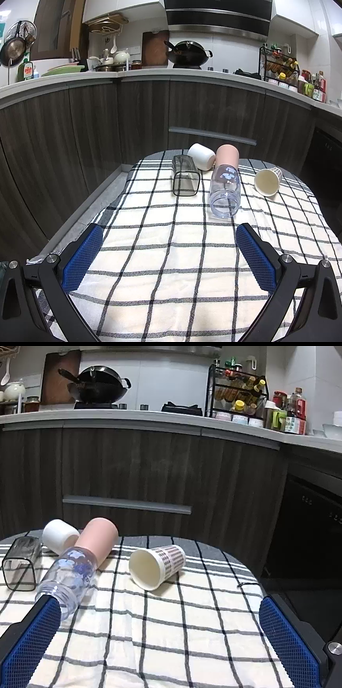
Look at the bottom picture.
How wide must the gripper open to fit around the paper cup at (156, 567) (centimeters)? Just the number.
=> 6.7
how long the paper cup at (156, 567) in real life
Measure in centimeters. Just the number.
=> 10.1
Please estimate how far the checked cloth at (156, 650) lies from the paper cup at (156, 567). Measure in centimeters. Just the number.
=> 13.8
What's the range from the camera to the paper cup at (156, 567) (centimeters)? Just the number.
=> 38.4
